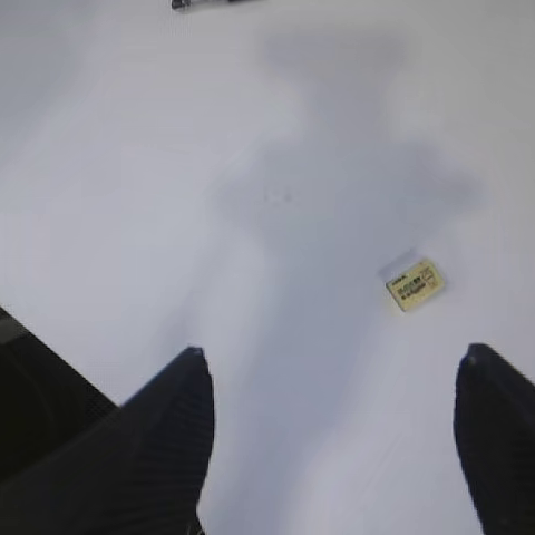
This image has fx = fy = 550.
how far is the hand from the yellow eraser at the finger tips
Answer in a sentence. The yellow eraser is 238 millimeters away.
